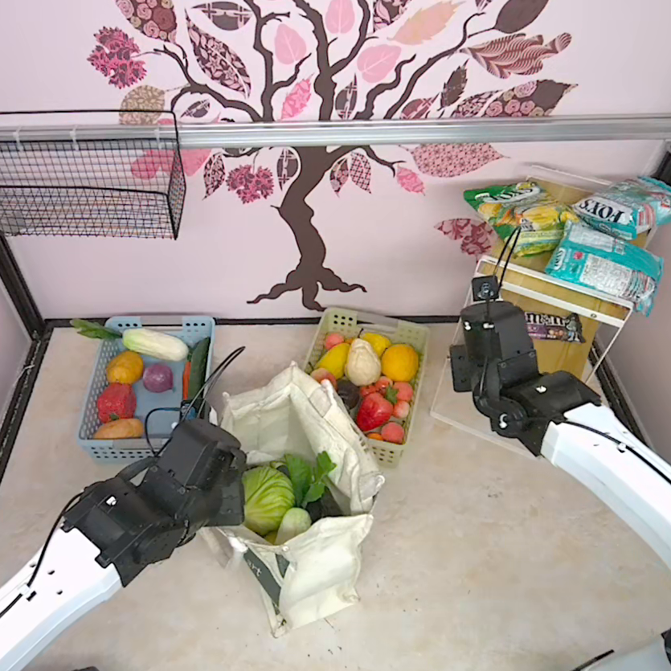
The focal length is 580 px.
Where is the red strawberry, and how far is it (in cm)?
(374, 411), 103.7 cm
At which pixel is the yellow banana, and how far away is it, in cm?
(333, 360), 109.6 cm
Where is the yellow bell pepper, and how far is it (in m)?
(127, 367), 1.082 m
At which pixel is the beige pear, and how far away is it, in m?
(363, 369), 1.051 m
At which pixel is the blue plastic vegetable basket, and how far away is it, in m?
(145, 379), 1.094 m
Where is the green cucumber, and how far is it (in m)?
(198, 362), 1.070 m
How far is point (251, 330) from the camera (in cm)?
122.8
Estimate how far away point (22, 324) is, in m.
1.225
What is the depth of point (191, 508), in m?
0.564
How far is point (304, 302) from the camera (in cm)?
124.9
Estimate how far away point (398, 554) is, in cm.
91.6
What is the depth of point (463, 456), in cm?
103.7
